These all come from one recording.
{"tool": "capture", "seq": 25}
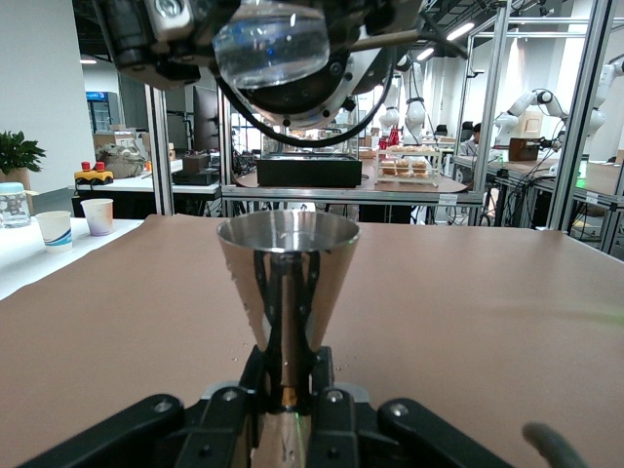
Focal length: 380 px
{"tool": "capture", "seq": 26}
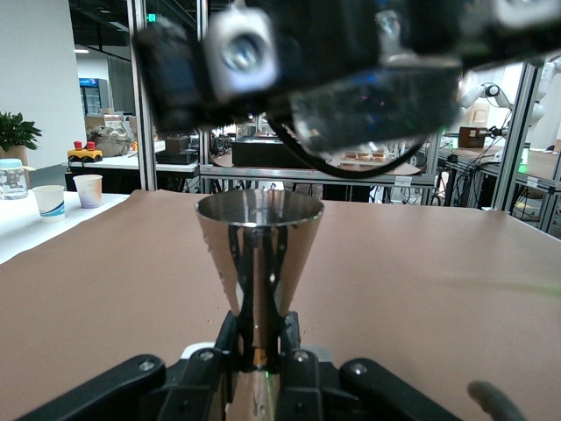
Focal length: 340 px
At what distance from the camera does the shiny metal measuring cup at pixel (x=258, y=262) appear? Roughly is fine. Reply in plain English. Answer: From the lens, the shiny metal measuring cup at pixel (x=258, y=262) is about 0.11 meters away.
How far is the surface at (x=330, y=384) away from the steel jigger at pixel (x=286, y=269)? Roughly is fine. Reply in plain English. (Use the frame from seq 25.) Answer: The direct distance between the surface at (x=330, y=384) and the steel jigger at pixel (x=286, y=269) works out to 0.05 meters.
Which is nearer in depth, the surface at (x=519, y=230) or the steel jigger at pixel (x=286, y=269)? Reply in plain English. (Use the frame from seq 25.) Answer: Out of the surface at (x=519, y=230) and the steel jigger at pixel (x=286, y=269), closest to the camera is the steel jigger at pixel (x=286, y=269).
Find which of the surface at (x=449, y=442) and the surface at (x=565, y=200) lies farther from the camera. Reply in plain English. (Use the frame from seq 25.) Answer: Of the surface at (x=449, y=442) and the surface at (x=565, y=200), the one farther from the camera is the surface at (x=565, y=200).
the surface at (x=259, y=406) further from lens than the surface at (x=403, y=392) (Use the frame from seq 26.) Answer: yes
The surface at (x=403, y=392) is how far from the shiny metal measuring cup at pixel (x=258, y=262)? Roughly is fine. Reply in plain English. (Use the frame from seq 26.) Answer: distance from the shiny metal measuring cup at pixel (x=258, y=262) to the surface at (x=403, y=392) is roughly 0.06 meters
